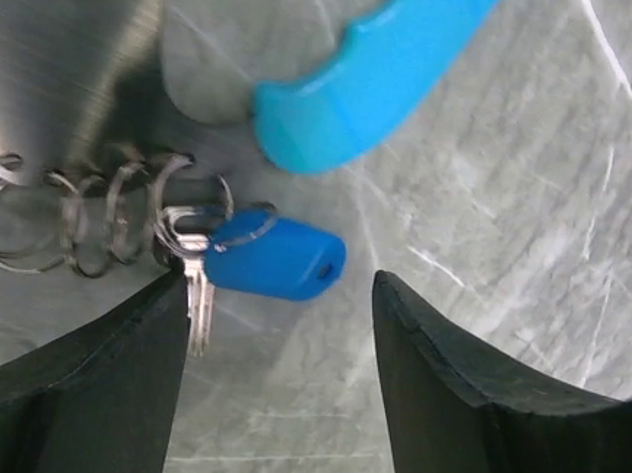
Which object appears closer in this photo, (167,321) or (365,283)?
(167,321)

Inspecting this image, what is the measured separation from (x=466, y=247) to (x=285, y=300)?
0.204 ft

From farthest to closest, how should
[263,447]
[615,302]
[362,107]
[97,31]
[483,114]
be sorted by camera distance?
[615,302]
[263,447]
[483,114]
[362,107]
[97,31]

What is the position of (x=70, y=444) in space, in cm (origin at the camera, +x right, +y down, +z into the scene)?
(-3.2, 2.7, 7.5)

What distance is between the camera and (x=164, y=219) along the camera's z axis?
0.450ft

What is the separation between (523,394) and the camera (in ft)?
0.243

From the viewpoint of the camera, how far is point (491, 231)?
0.183 m

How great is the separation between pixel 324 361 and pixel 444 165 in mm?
76

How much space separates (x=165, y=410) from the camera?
12.5cm

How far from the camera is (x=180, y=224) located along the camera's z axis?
13.9 centimetres

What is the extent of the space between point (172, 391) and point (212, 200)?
46 mm

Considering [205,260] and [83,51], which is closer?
[83,51]

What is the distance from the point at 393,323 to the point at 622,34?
0.107 m

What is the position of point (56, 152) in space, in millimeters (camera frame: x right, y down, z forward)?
(-57, -18, 123)

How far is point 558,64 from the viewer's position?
15.5 centimetres

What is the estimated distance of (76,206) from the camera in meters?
0.132

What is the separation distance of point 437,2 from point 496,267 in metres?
0.098

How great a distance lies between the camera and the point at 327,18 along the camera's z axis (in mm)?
127

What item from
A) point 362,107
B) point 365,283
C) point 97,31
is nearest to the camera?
point 97,31

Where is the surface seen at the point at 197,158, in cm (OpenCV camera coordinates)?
(-2.8, -1.9, 13.5)

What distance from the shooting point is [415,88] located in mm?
138

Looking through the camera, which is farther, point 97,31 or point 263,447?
point 263,447

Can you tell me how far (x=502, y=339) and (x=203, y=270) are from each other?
127mm
